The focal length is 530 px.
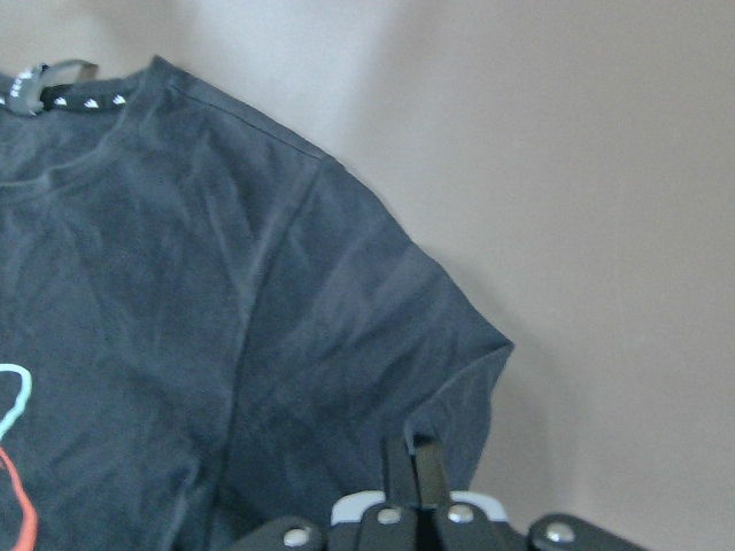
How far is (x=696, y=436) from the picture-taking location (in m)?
0.240

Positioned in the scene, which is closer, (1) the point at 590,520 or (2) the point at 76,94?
(1) the point at 590,520

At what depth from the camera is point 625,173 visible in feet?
0.928

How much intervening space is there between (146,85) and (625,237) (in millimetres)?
319

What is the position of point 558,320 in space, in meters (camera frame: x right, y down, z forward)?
(0.095, 0.024, 0.267)

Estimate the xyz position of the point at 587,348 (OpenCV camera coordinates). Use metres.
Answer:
(0.107, 0.037, 0.260)

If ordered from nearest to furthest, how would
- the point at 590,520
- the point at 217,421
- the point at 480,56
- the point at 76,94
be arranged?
1. the point at 590,520
2. the point at 217,421
3. the point at 480,56
4. the point at 76,94

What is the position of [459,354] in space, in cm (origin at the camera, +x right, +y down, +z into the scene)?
(4.5, 4.0, 26.2)

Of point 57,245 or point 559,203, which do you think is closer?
point 559,203

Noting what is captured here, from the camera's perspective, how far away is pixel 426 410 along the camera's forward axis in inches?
6.96

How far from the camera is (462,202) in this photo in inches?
11.71

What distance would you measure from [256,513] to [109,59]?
338 millimetres

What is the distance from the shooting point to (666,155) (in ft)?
0.923

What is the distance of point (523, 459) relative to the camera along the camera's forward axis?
0.822 ft

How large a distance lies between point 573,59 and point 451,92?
73 millimetres

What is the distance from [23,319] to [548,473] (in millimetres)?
310

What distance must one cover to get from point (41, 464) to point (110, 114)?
0.229 m

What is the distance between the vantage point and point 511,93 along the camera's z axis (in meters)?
0.314

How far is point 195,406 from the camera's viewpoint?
0.282 metres

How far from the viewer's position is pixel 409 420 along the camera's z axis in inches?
6.71

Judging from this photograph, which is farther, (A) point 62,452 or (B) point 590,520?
(A) point 62,452

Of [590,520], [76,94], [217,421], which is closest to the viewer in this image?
[590,520]

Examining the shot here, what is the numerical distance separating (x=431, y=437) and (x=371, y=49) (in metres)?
0.276
